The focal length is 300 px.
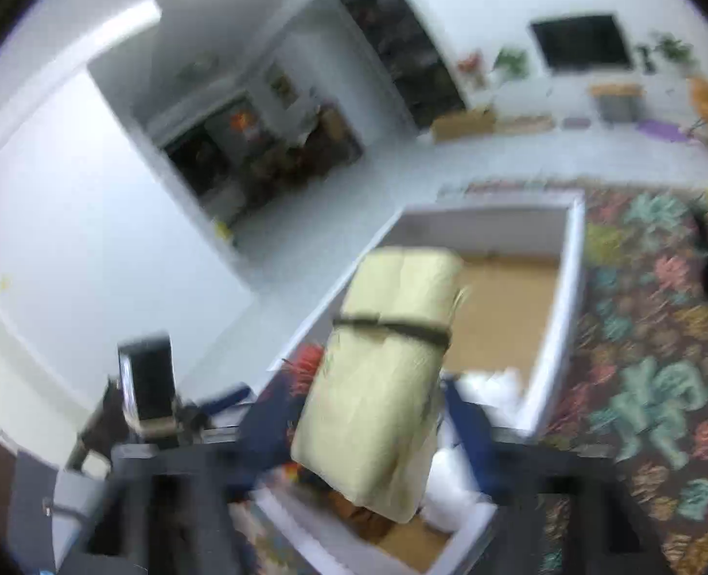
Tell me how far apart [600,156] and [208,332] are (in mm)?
2756

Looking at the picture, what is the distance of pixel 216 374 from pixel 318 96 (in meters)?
3.604

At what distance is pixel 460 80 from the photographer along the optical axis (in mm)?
2259

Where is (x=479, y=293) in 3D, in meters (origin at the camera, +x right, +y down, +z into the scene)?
(0.173, 0.008, 0.390)

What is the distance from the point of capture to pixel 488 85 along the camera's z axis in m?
2.134

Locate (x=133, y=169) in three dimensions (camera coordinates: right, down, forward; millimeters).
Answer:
(-1205, -654, 1220)

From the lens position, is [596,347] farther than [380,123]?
No

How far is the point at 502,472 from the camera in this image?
0.059 meters

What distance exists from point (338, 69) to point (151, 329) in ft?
11.126

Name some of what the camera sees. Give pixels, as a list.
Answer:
- patterned rug (659,366)

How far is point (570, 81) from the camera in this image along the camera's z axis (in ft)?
4.953

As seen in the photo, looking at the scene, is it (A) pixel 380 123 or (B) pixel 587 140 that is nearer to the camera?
(B) pixel 587 140

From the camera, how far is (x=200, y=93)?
3.062 m

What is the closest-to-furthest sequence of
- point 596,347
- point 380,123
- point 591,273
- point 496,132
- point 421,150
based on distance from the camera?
point 596,347 → point 591,273 → point 496,132 → point 421,150 → point 380,123

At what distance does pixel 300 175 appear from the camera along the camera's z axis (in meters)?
4.005

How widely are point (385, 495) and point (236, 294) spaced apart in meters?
1.900

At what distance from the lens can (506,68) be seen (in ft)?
6.219

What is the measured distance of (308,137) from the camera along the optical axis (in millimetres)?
3621
